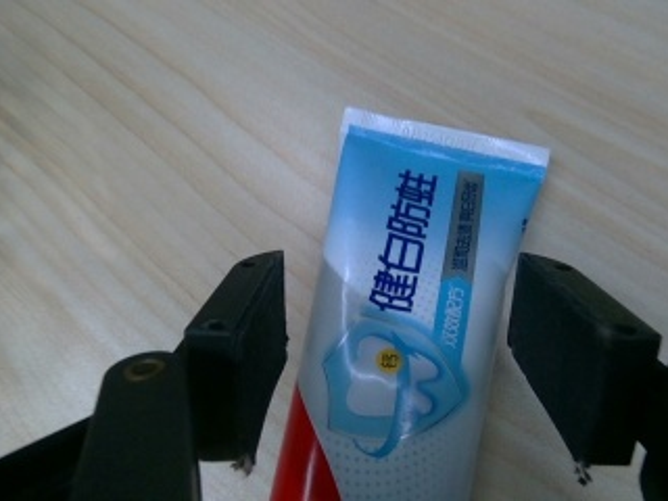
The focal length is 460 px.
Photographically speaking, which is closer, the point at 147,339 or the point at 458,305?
the point at 458,305

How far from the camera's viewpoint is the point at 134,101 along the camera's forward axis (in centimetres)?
15.6

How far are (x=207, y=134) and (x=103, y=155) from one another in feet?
0.116

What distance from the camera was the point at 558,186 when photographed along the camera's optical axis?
5.08 inches

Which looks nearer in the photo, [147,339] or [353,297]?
[353,297]

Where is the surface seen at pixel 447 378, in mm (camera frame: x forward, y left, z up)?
(98, -25, -28)

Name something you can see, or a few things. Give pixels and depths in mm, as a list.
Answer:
- tube (414, 228): 113 mm

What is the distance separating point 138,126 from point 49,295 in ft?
0.198

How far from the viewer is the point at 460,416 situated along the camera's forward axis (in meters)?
0.097

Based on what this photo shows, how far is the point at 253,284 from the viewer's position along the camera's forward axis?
8.4 centimetres

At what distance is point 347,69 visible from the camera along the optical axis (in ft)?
0.488

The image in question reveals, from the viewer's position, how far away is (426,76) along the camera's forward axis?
0.144 metres

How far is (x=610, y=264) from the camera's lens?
121 mm

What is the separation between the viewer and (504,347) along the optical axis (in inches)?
4.59

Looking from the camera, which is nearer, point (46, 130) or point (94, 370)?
point (94, 370)

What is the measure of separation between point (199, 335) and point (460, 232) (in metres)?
0.070

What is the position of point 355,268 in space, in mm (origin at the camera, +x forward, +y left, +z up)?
(110, -5, -4)

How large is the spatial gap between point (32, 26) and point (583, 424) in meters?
0.213
